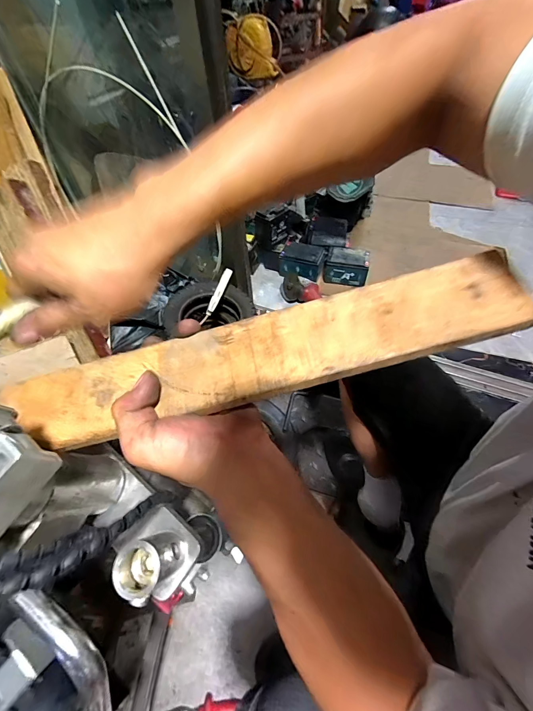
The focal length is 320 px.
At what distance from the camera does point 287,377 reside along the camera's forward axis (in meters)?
0.23

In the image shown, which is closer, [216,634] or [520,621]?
[520,621]

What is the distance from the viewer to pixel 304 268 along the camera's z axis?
1.17m

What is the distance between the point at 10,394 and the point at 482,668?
429 mm

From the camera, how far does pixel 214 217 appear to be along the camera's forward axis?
22.3 cm

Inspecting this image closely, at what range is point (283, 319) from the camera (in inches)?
10.23

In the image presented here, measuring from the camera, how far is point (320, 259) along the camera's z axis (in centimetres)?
113.6

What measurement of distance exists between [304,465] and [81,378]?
69.5 centimetres

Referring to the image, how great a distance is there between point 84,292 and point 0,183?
832mm

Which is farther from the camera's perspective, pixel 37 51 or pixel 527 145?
pixel 37 51

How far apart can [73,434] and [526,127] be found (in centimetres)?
36.5

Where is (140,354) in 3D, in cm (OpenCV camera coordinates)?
(-10.6, -0.2, 27.1)

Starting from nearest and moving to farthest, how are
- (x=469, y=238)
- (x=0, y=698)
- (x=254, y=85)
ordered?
(x=0, y=698), (x=469, y=238), (x=254, y=85)

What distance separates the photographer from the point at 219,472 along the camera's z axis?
22.2cm

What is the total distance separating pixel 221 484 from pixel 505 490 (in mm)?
232

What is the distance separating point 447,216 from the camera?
52.96 inches

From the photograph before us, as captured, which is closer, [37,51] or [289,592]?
[289,592]

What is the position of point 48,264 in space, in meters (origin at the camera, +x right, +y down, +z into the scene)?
(-0.150, -0.063, 0.220)

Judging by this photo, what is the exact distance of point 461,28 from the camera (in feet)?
0.60

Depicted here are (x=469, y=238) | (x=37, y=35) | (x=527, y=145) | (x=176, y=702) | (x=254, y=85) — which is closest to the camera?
(x=527, y=145)

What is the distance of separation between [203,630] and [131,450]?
70.3 cm

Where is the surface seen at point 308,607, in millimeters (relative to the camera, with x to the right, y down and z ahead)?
(31, 179, 234)

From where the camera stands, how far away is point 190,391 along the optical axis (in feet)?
0.81
